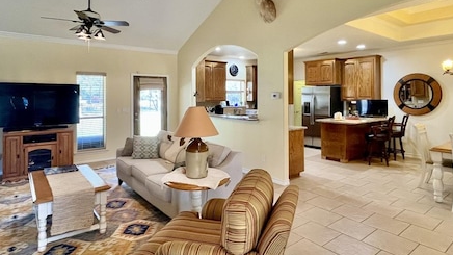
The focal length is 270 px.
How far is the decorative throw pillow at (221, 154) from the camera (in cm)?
334.4
